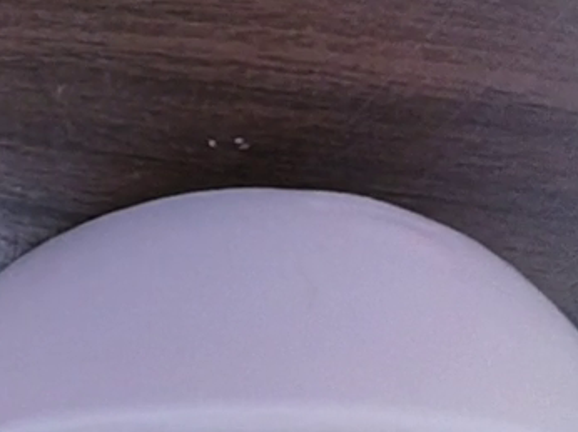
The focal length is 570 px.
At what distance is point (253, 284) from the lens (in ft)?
0.209

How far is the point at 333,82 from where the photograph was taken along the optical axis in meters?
0.094

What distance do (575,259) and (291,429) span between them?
7.9 centimetres

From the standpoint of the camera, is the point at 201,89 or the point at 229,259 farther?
the point at 201,89

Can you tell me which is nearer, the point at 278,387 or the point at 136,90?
the point at 278,387

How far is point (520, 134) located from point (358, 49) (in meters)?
0.034

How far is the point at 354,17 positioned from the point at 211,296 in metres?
0.056

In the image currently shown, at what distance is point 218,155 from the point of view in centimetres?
9.4

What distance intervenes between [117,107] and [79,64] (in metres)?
0.010

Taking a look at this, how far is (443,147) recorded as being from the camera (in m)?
0.097

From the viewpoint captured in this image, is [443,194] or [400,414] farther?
[443,194]

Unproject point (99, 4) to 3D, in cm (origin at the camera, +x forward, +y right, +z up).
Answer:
(8.9, -3.2, 3.6)

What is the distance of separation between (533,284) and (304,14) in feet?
0.217

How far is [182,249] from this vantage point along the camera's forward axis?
7.1 cm

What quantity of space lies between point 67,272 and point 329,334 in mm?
35

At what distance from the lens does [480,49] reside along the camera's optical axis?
95mm

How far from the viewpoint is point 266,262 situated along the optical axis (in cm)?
6.7

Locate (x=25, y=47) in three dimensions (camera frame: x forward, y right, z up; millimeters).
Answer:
(89, -46, 29)

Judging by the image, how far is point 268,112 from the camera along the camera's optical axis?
0.094 m

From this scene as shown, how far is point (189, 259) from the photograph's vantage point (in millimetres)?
68

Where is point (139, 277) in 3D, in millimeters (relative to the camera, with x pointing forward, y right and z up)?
(65, -17, -7)
